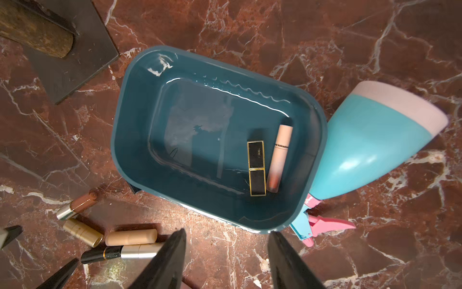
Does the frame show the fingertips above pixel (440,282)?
yes

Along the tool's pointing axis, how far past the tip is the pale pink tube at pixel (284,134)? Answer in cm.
around 14.6 cm

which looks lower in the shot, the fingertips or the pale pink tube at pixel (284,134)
the fingertips

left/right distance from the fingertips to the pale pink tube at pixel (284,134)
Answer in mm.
right by 80 mm

